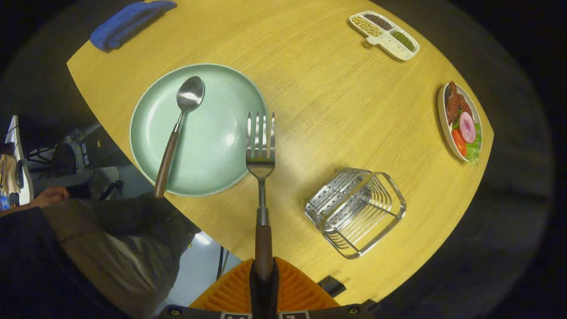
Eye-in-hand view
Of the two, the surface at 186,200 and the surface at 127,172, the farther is the surface at 127,172.
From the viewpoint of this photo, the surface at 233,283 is nine centimetres away.
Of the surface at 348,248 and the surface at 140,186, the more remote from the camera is the surface at 140,186.
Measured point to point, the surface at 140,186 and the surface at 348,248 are one hundred fifteen centimetres apart.
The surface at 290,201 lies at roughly twenty-nine centimetres from the camera.
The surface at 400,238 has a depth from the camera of thirty-one centimetres.
